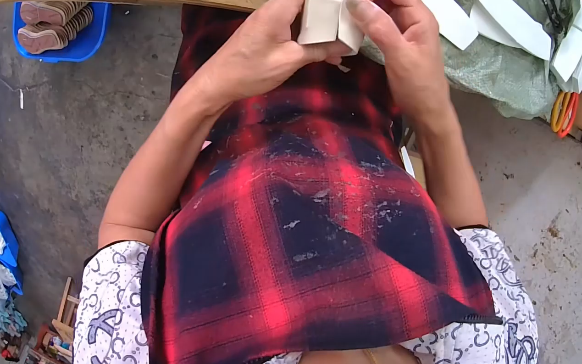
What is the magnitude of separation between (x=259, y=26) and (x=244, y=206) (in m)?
0.126

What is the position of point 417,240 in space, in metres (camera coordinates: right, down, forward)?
(0.089, 0.043, 0.183)

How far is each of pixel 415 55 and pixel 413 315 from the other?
0.176 metres

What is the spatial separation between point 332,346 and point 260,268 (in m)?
0.066

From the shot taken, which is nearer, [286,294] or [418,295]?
[418,295]

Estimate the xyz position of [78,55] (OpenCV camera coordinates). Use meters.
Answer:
(-0.686, -0.381, 0.645)

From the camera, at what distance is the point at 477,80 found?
273 mm

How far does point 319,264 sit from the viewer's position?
160 millimetres

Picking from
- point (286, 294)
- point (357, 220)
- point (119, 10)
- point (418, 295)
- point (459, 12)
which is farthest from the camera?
point (119, 10)

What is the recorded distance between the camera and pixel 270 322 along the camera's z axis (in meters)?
0.154

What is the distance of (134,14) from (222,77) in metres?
0.904

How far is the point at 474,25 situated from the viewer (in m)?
0.251

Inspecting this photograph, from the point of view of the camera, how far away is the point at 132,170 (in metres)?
0.246

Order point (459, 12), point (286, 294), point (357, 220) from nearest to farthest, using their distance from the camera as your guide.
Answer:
1. point (286, 294)
2. point (357, 220)
3. point (459, 12)

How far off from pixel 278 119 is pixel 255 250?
0.538 ft

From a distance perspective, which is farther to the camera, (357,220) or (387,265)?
(357,220)

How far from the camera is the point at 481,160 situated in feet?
2.300

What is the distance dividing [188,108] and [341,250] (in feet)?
0.520

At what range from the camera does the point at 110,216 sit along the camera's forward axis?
0.859 feet

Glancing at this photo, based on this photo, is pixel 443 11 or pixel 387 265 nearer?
pixel 387 265

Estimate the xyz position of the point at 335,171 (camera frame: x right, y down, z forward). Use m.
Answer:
(0.032, -0.007, 0.205)

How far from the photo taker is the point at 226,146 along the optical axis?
0.285 meters

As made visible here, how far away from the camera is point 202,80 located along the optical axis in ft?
0.663
